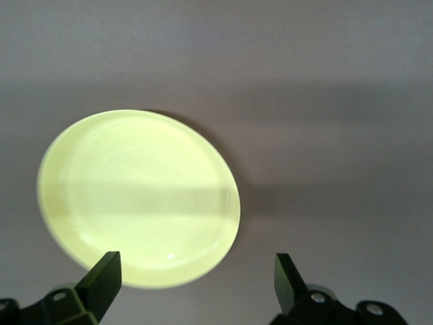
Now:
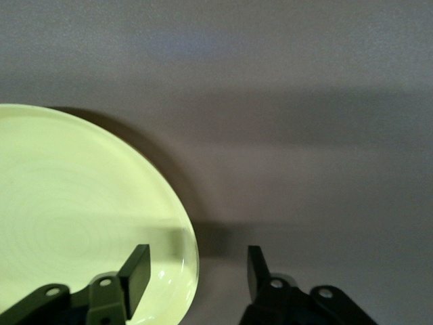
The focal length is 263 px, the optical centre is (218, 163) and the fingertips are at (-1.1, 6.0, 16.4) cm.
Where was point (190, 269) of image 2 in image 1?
[232, 219]
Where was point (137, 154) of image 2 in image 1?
[201, 139]
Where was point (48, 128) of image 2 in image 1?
[141, 123]
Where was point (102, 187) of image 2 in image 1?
[174, 162]
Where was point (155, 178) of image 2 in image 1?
[213, 155]
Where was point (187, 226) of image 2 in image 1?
[233, 188]
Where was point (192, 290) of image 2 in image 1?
[233, 234]
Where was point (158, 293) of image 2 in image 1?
[209, 236]
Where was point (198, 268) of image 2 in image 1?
[239, 217]
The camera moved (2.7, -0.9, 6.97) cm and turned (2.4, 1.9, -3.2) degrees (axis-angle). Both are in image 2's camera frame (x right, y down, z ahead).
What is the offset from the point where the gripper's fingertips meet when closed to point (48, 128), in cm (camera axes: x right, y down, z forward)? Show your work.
Same point in image 1: (141, 123)
Lens distortion: small
Without the rotation = (141, 123) rotated by (-2.4, -1.9, 3.2) degrees = (134, 129)
Disparity in x = 134 − 48 = 86 px
Pixels from centre = 134 − 218 = -84 px
Depth = (focal length × move right − pixels from centre × move ahead) / disparity = (263 × 2.7 − (-84) × 6.97) / 86 = (710.1 − (-585.48)) / 86 = 1295.58 / 86 = 15.1 cm
Right of the camera = (x − centre x) × depth / focal length = (48 − 218) × 15.1 / 263 = -9.8 cm
Down from the camera = (y − centre y) × depth / focal length = (128 − 163) × 15.1 / 263 = -2.0 cm
Offset = (right, down, depth) − fingertips = (-9.8, -2.0, 15.1) − (-1.1, 6.0, 16.4) = (-8.7, -8.0, -1.3) cm
Would the fingertips close on that exact spot? no
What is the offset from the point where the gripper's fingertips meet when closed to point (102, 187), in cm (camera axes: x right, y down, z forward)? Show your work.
Same point in image 1: (174, 162)
Lens distortion: small
Without the rotation = (174, 162) rotated by (-2.4, -1.9, 3.2) degrees = (165, 170)
Disparity in x = 165 − 102 = 63 px
Pixels from centre = 165 − 218 = -53 px
Depth = (focal length × move right − pixels from centre × move ahead) / disparity = (263 × 2.7 − (-53) × 6.97) / 63 = (710.1 − (-369.41)) / 63 = 1079.51 / 63 = 17.1 cm
Right of the camera = (x − centre x) × depth / focal length = (102 − 218) × 17.1 / 263 = -7.5 cm
Down from the camera = (y − centre y) × depth / focal length = (187 − 163) × 17.1 / 263 = 1.6 cm
Offset = (right, down, depth) − fingertips = (-7.5, 1.6, 17.1) − (-1.1, 6.0, 16.4) = (-6.4, -4.4, 0.7) cm
Would the fingertips close on that exact spot? no
